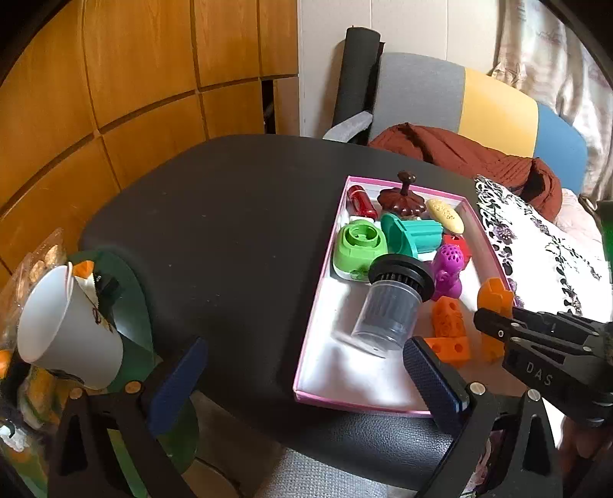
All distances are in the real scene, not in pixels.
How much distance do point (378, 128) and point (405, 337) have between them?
1.017m

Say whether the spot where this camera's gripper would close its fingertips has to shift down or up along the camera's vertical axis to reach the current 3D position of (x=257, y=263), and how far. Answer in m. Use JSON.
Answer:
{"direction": "up", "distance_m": 0.039}

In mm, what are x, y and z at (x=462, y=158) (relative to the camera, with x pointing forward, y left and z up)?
(569, -507, 352)

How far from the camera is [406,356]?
0.104 meters

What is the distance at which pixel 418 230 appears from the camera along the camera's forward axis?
0.224m

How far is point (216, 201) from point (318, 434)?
0.334m

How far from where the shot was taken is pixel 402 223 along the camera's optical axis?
22.8cm

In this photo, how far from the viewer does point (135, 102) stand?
403mm

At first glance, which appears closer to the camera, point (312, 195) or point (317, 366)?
point (317, 366)

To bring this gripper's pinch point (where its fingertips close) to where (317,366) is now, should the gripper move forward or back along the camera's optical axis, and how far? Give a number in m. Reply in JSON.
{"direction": "forward", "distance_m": 0.036}

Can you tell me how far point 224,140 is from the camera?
57.9 centimetres

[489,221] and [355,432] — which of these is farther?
[489,221]

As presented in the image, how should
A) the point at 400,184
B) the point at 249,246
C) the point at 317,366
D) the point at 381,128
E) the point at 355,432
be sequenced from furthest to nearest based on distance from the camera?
1. the point at 381,128
2. the point at 400,184
3. the point at 249,246
4. the point at 317,366
5. the point at 355,432

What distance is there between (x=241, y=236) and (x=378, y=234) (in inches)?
6.35

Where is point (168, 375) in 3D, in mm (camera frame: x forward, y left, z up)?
(71, 51, -40)

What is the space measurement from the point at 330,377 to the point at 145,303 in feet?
0.680

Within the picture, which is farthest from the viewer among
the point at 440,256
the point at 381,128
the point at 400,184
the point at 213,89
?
the point at 381,128

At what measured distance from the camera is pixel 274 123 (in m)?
1.025

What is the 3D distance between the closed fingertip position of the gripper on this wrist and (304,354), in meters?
0.032

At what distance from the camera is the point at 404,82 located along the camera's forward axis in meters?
0.698

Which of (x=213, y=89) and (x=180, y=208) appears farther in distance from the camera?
(x=213, y=89)

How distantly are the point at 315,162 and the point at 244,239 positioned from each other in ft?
0.793

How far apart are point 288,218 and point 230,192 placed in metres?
0.130

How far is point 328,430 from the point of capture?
0.137m

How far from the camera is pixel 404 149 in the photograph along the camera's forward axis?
27.14 inches

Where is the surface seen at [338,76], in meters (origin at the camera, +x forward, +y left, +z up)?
(0.990, -0.190, 1.080)

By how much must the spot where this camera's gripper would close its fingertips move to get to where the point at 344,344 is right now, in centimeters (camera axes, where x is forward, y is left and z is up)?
(4.9, -3.2, -2.6)
